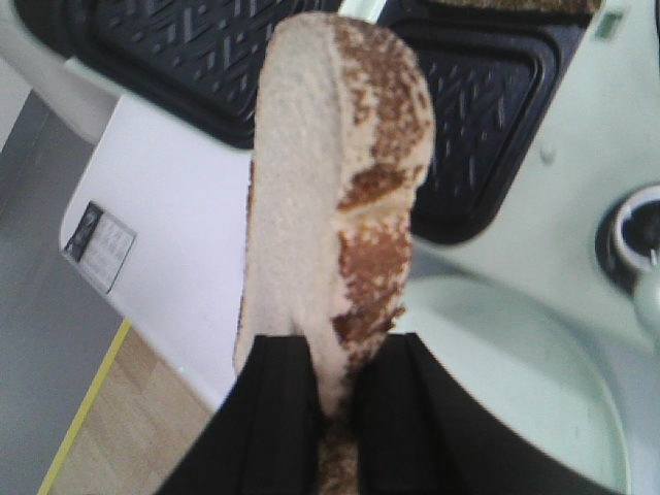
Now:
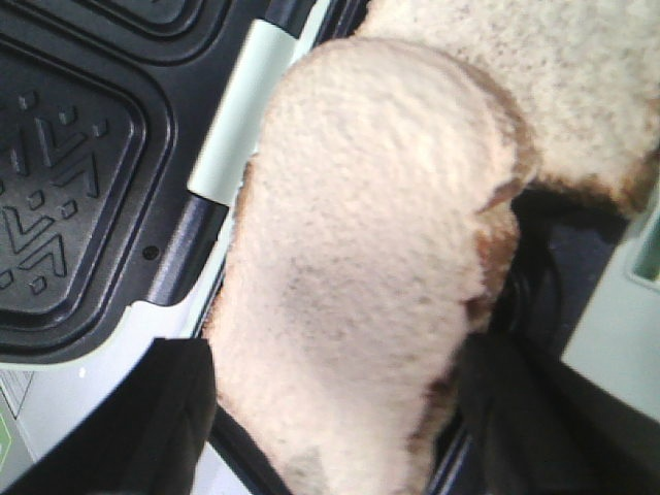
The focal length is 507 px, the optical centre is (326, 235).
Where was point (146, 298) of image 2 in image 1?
hidden
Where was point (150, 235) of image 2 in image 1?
hidden
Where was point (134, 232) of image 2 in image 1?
hidden
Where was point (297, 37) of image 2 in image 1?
out of view
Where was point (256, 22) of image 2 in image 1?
out of view
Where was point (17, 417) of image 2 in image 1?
[112, 282]
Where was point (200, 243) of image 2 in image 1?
hidden
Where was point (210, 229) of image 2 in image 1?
hidden
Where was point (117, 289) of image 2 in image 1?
hidden
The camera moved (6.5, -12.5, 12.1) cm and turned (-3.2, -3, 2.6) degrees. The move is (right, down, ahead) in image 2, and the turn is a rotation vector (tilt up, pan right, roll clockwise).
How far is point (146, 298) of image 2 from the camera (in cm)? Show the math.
Same point in image 1: hidden, so can't triangulate
Estimated depth ≈ 22.5 cm
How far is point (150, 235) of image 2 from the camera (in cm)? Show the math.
Same point in image 1: hidden, so can't triangulate
Estimated depth ≈ 21.6 cm
